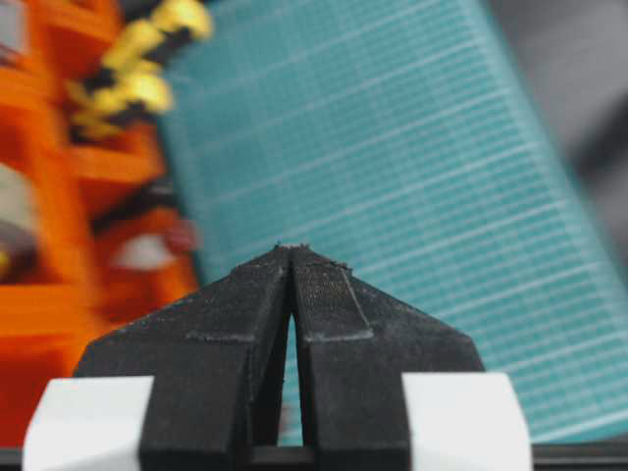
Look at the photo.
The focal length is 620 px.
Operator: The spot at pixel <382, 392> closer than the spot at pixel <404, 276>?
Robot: Yes.
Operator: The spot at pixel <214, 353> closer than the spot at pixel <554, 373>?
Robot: Yes.
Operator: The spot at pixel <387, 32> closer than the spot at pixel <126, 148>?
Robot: No.
